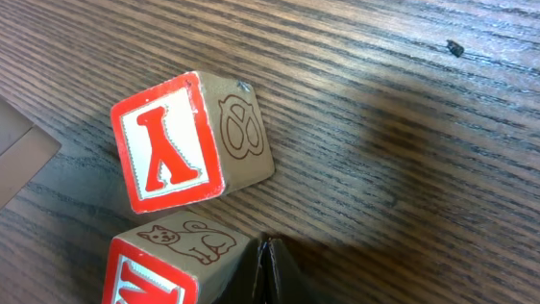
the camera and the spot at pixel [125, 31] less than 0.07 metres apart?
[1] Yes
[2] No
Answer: [2]
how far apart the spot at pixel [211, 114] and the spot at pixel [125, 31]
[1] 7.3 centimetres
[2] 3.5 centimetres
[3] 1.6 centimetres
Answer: [1]
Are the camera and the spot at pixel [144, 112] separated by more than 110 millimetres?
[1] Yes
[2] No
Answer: [2]
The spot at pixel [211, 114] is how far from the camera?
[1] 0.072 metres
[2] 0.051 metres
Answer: [1]
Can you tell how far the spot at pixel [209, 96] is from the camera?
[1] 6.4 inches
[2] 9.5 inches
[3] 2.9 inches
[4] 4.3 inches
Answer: [3]
